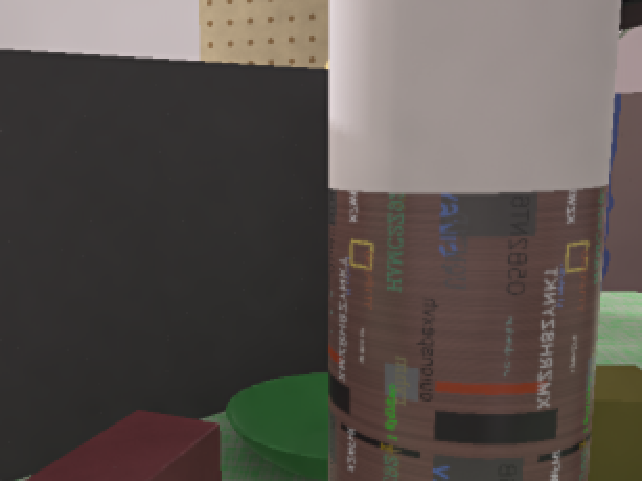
the spot at (300, 467) distance from viewpoint: 345 mm
the spot at (287, 442) distance from viewpoint: 409 mm
the spot at (295, 410) distance from viewpoint: 438 mm
